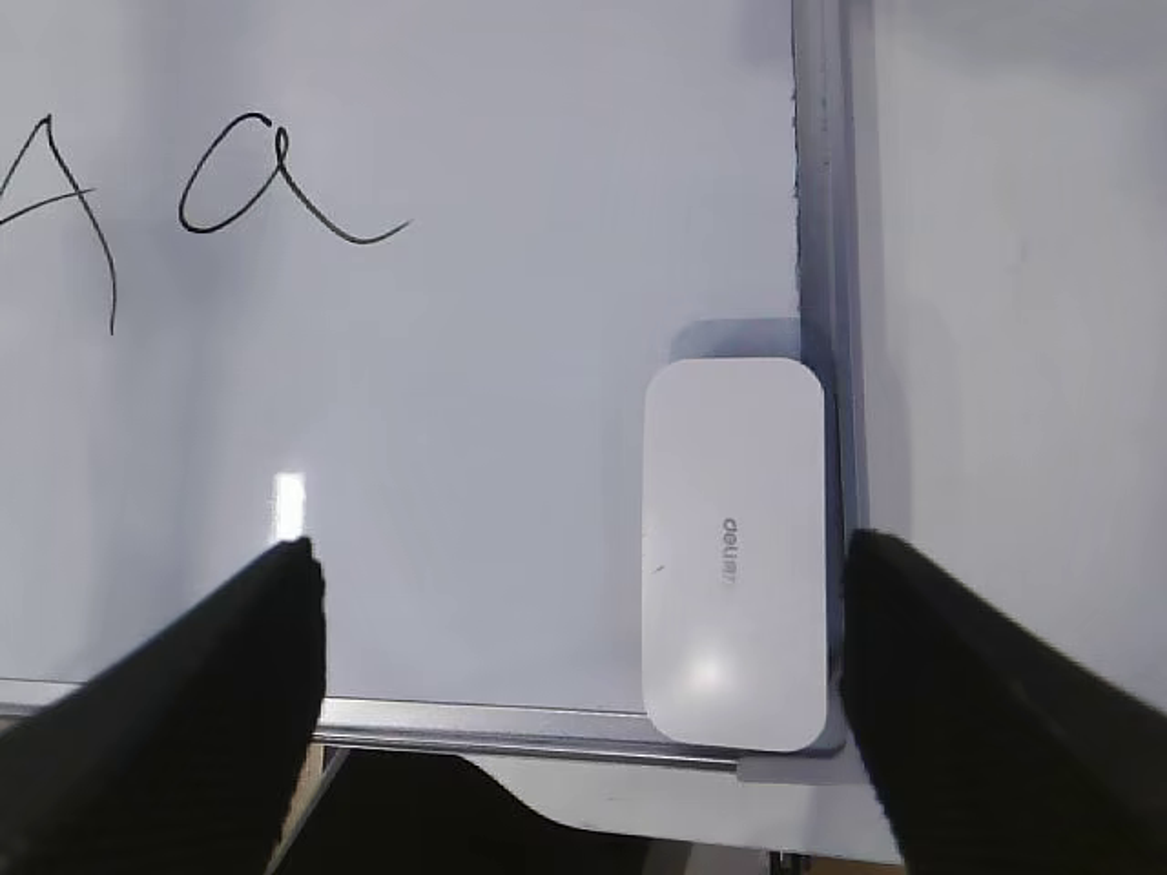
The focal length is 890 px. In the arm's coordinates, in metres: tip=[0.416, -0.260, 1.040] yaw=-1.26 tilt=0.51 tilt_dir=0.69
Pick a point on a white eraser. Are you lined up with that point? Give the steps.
White eraser: at (733, 549)
Spot straight below the gripper: (678, 503)
Error right in the picture ≈ 0.018 m
Error up in the picture ≈ -0.015 m
Picture right, in the arm's axes = (cos(yaw), sin(yaw)) = (cos(-1.26), sin(-1.26)) = (0.306, -0.952)
Picture up, in the arm's axes = (-sin(yaw), cos(yaw)) = (0.952, 0.306)
Move = error right · picture right + error up · picture up = 0.018 · (0.306, -0.952) + (-0.015) · (0.952, 0.306) = (-0.009, -0.022) m
Target = tip + move = (0.416, -0.260) + (-0.009, -0.022) = (0.407, -0.282) m
Distance to move = √((-0.009)² + (-0.022)²) = 0.024 m
Lined up (within 0.02 m)? 0.024 ≥ 0.02, so no
